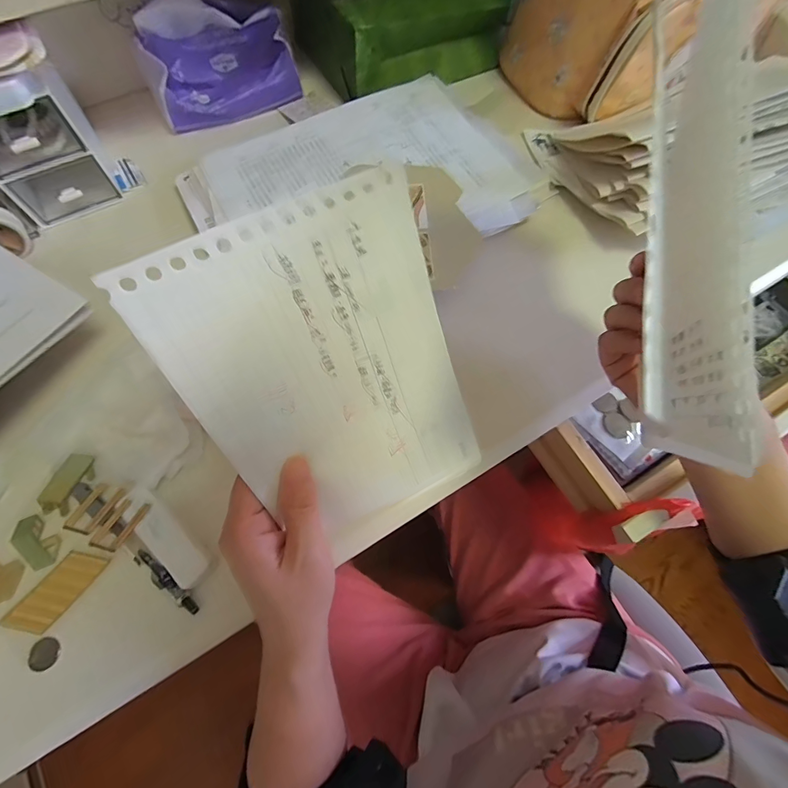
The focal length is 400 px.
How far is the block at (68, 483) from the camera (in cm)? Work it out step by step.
Endpoints: (86, 454), (44, 512)
Physical size ~ 5.0 cm
Apparent size = sqrt((86 - 44)**2 + (512 - 454)**2) = 72 px
Distance from the camera = focal length * physical size / apparent size = 400 * 5.0 / 72 = 27.8 cm
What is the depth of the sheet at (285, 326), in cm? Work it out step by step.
Endpoints: (106, 295), (405, 172)
Physical size ~ 17.1 cm
Apparent size = sqrt((405 - 106)**2 + (295 - 172)**2) = 323 px
Distance from the camera = focal length * physical size / apparent size = 400 * 17.1 / 323 = 21.2 cm
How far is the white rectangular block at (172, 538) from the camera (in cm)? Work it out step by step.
Endpoints: (132, 490), (208, 567)
Physical size ~ 7.2 cm
Apparent size = sqrt((208 - 132)**2 + (567 - 490)**2) = 108 px
Distance from the camera = focal length * physical size / apparent size = 400 * 7.2 / 108 = 26.7 cm
